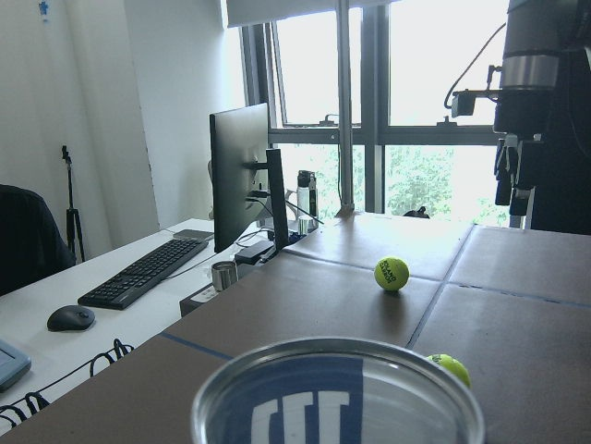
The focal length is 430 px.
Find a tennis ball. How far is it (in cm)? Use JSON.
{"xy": [391, 273], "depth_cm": 84.1}
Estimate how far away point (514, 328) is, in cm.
70.7
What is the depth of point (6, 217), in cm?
122.4
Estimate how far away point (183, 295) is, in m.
1.122
